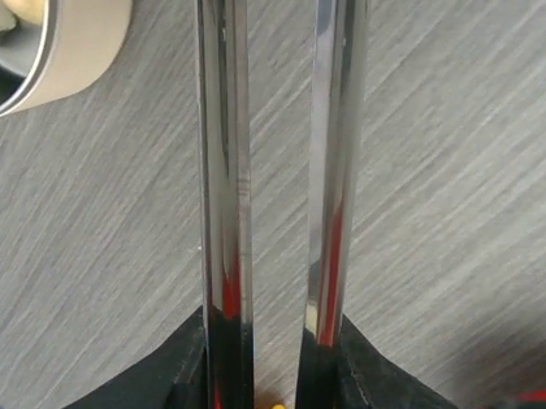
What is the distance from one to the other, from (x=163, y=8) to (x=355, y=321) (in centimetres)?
17.5

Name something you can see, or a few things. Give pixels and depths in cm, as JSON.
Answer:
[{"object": "tub", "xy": [69, 25], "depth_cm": 22.0}]

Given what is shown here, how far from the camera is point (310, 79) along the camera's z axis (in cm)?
25.0

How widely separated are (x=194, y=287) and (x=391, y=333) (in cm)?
10.9

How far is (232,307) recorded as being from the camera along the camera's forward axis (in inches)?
4.11

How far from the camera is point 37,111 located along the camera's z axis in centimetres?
30.3

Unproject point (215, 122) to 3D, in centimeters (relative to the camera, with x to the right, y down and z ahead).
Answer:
(-1.0, -1.4, 10.2)

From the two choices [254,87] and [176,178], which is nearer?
[254,87]

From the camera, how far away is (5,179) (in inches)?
12.82

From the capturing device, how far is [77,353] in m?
0.36

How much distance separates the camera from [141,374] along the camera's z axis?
0.09m

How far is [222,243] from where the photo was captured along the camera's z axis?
4.03 inches

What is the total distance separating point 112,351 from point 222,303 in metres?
0.27

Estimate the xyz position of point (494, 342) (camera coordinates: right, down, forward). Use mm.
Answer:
(106, 66, 262)

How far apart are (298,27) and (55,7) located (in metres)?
0.10

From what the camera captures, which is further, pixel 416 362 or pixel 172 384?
pixel 416 362

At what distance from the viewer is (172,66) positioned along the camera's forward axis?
270 mm
